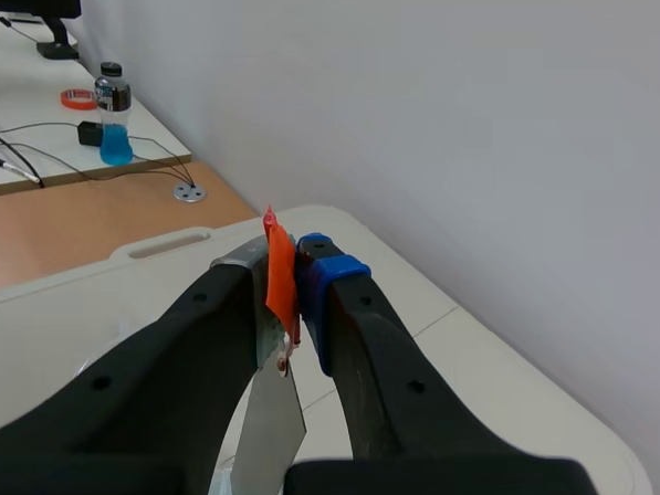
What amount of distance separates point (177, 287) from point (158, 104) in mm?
871

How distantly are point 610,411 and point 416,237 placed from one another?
0.350 m

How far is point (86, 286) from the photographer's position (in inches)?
18.18

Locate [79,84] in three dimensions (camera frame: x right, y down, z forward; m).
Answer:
(-0.715, -0.465, 1.222)

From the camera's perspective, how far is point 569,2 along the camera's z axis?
0.446m

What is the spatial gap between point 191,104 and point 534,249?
0.861 meters

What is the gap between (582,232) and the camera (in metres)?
0.509

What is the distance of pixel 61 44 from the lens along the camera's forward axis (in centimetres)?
134.9

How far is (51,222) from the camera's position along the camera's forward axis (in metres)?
0.815

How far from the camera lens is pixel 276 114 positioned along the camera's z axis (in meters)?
0.839

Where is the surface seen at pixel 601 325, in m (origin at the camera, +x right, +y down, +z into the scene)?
(0.335, 0.096, 0.523)

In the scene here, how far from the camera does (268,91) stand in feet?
2.746

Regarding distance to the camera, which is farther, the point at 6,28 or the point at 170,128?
the point at 6,28

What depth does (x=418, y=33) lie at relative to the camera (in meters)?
0.580

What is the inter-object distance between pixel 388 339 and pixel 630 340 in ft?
1.831

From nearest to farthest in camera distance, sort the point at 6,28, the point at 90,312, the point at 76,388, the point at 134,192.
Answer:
1. the point at 76,388
2. the point at 90,312
3. the point at 134,192
4. the point at 6,28

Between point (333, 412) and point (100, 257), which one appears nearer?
point (333, 412)
